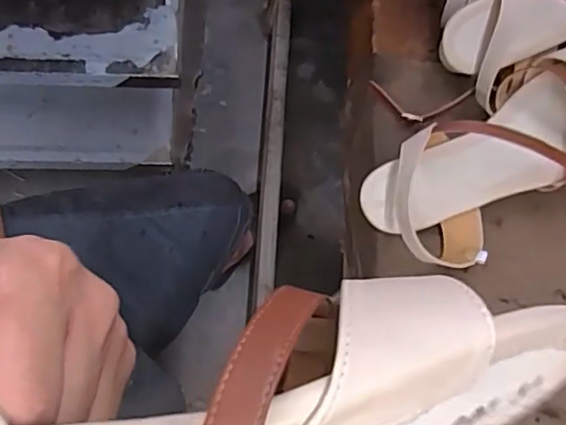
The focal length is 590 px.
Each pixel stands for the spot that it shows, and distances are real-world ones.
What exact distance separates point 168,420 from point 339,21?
4.277ft

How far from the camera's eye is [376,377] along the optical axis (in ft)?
0.451

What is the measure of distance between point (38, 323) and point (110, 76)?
63.9 cm

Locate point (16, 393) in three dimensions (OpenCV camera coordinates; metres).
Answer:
(-0.067, 0.045, 0.137)

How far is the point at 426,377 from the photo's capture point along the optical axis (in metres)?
0.144

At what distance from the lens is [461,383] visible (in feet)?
0.504

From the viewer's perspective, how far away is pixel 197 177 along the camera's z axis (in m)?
0.696

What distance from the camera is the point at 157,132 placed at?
1033mm

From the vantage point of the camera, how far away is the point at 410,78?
518 millimetres

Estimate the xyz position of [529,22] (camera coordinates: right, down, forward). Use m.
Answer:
(0.172, -0.139, 0.455)

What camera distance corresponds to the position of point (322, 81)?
1365 millimetres

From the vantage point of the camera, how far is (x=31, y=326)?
0.147 m

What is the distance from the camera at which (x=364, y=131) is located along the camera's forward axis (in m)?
0.510

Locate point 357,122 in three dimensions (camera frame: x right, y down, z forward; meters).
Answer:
(0.059, -0.079, 0.520)
